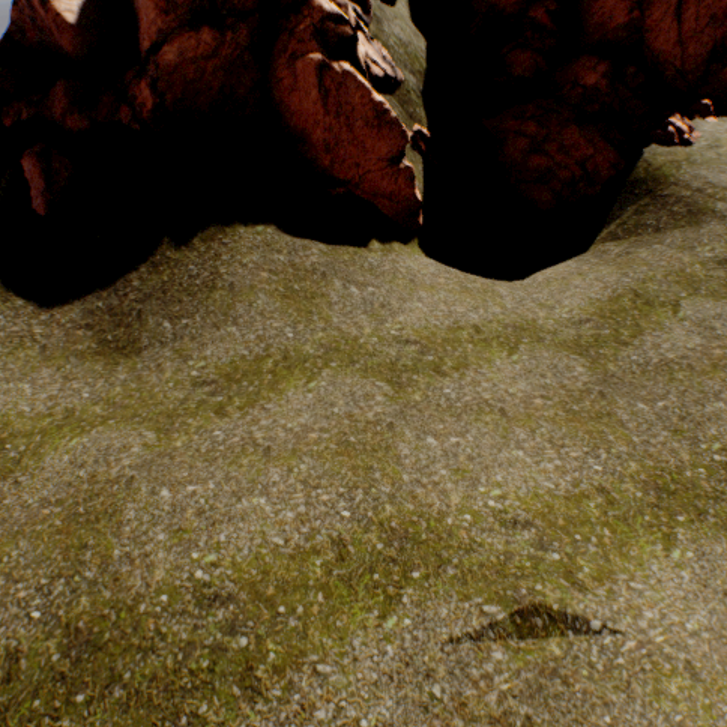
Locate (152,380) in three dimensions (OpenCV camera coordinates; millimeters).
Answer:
(-3044, 229, 7173)

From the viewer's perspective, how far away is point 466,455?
581cm

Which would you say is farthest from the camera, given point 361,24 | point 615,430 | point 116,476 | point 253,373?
point 361,24

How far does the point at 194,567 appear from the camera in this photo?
15.9 feet

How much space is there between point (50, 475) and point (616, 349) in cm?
798

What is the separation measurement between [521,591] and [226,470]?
3347mm

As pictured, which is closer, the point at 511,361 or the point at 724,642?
the point at 724,642

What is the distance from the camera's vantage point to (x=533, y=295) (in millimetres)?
8931

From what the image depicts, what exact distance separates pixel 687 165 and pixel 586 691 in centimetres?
1086

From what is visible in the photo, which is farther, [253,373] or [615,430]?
[253,373]

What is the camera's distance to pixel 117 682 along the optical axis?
4.34 metres

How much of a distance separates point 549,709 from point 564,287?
274 inches

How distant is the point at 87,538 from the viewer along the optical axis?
5.22 m

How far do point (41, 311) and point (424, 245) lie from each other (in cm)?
692

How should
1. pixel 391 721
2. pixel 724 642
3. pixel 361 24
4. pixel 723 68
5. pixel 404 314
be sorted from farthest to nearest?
pixel 723 68 > pixel 361 24 > pixel 404 314 > pixel 724 642 > pixel 391 721

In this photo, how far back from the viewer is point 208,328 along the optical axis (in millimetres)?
7652

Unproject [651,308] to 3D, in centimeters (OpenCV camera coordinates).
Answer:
(488, -94, 786)

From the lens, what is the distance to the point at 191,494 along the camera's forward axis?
5385mm

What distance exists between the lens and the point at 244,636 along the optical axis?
4397mm

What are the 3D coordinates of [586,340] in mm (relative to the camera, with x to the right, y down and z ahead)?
(3646, -393, 7638)

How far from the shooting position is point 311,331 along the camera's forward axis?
298 inches

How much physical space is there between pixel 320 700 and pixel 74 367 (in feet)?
19.7

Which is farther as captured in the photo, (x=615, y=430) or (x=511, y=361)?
(x=511, y=361)
